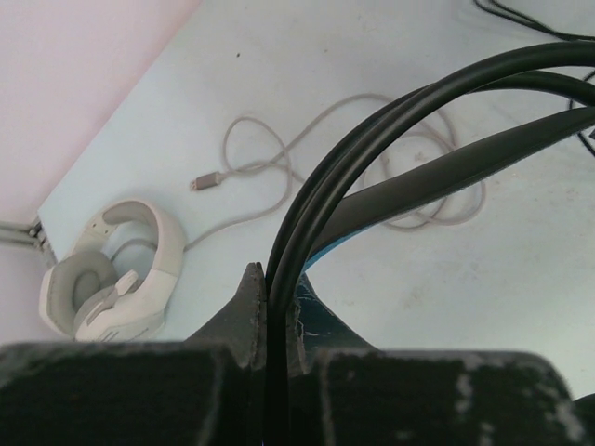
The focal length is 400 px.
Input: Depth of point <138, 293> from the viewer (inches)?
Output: 18 inches
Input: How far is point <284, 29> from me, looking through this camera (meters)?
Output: 0.53 meters
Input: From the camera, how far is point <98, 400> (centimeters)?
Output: 3 centimeters
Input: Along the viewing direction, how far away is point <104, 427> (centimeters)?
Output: 3 centimeters
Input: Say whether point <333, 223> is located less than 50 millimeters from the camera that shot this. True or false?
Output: false
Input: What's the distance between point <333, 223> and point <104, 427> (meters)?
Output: 0.08 meters
